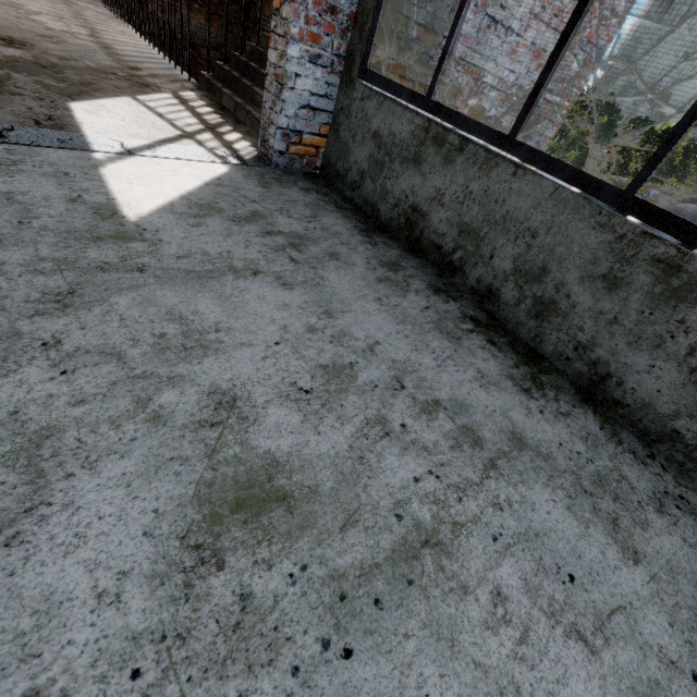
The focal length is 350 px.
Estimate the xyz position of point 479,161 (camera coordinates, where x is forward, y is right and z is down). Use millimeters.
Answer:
(2170, 817, -1163)

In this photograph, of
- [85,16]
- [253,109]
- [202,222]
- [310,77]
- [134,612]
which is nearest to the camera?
[134,612]

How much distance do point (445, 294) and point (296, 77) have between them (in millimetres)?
2089

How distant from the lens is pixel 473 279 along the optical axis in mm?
2383

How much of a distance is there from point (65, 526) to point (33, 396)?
17.3 inches

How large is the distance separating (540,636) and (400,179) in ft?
8.88

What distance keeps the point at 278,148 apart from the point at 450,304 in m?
2.07

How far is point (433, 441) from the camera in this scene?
139 cm

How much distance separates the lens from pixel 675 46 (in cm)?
5719

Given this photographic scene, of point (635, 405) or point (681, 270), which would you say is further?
point (635, 405)

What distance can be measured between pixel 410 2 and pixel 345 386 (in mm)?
3302

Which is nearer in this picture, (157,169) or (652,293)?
(652,293)

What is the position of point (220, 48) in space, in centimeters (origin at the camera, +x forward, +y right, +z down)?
(1046, -384, -901)

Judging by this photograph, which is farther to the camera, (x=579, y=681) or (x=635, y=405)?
(x=635, y=405)

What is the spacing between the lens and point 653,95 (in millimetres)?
60000

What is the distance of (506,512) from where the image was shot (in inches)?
49.3

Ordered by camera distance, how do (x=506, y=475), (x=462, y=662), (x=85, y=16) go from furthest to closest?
(x=85, y=16), (x=506, y=475), (x=462, y=662)

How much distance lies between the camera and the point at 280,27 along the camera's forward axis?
8.46 ft

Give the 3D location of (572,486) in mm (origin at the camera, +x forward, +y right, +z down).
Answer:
(1432, 919, 566)

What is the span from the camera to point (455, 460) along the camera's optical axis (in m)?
1.35

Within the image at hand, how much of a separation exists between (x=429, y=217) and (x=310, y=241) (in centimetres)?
90

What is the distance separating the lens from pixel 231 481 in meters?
1.05

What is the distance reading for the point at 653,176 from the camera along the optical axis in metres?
18.4
